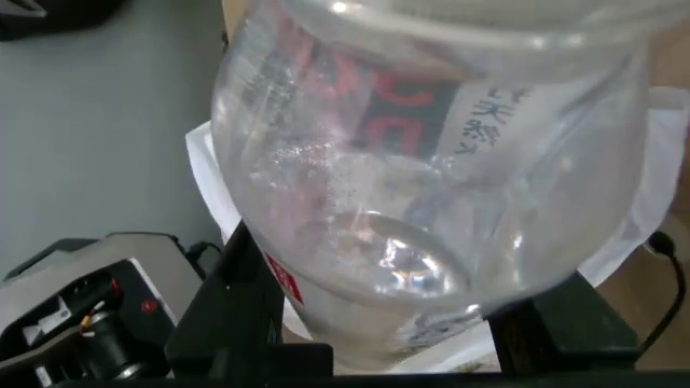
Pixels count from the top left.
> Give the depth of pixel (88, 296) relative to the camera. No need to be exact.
I'd say 758mm.
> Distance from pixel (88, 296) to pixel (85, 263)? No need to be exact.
It comes to 74mm.
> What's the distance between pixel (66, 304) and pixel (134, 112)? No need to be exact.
605mm or so.
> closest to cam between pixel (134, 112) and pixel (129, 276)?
Looks like pixel (129, 276).
